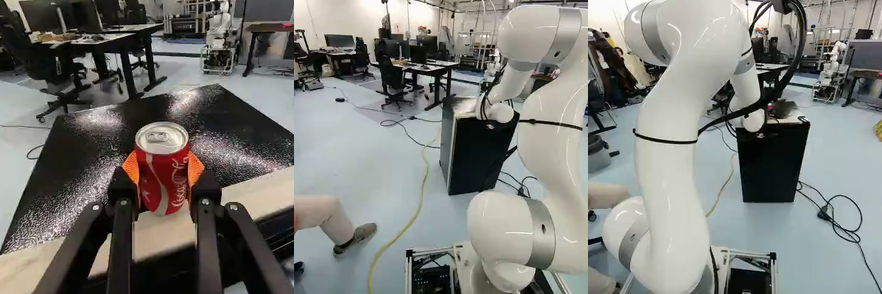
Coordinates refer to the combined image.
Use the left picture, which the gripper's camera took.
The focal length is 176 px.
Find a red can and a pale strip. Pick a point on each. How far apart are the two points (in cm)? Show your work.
Red can: pixel (164, 181), depth ≈ 18.3 cm
Pale strip: pixel (290, 190), depth ≈ 23.3 cm
Gap across the image ≈ 17.0 cm
Depth gap = 23.3 − 18.3 = 5.0 cm
Total distance = √(gap across the image² + depth gap²) = √(17.0² + 5.0²) = 17.7 cm
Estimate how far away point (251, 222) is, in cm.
11.2
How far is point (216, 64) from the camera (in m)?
2.769
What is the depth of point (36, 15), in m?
2.243
